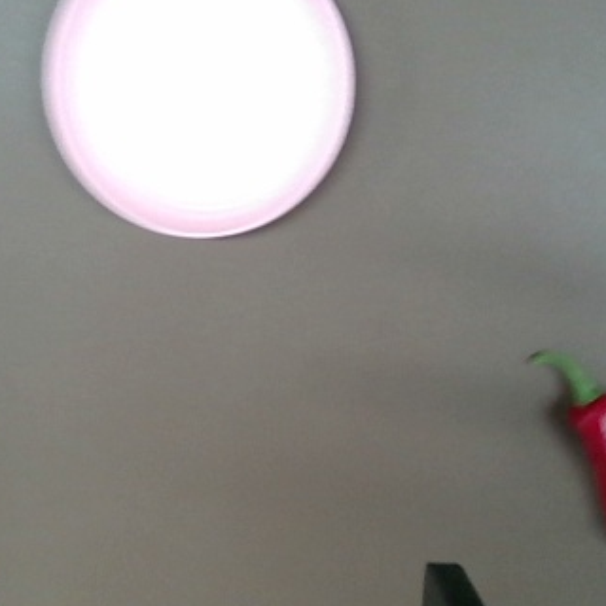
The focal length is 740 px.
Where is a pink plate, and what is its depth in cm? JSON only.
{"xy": [199, 53], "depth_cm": 48.7}
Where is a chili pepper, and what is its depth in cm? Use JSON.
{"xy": [603, 417], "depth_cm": 51.7}
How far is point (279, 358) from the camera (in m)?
0.55
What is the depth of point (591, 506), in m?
0.57
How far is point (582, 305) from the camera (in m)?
0.53
